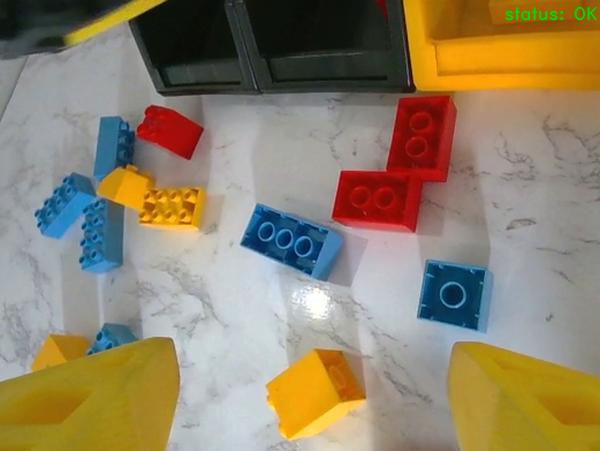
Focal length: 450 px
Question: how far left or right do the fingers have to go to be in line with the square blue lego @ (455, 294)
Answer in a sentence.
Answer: For the fingers to line up with the square blue lego @ (455, 294), the hand should shift 7.2 centimeters right.

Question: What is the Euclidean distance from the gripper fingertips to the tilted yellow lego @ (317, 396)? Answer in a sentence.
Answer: The distance separating the tilted yellow lego @ (317, 396) from the fingertips is 16.3 centimeters.

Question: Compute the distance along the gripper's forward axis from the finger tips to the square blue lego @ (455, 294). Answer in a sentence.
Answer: Looking down the gripper's axis, the fingertips are behind the square blue lego @ (455, 294) by 11.9 centimeters.

